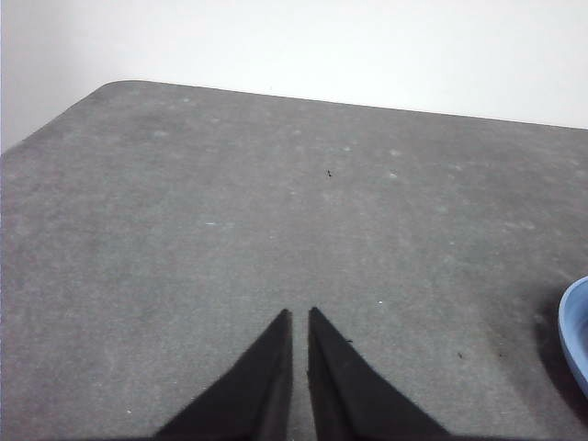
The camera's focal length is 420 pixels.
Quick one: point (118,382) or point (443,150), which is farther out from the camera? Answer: point (443,150)
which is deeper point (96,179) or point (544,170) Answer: point (544,170)
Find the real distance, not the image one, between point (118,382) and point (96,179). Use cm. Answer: 24 cm
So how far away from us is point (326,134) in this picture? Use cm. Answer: 59 cm
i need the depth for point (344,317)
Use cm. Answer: 29 cm
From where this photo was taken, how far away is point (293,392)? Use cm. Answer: 24 cm
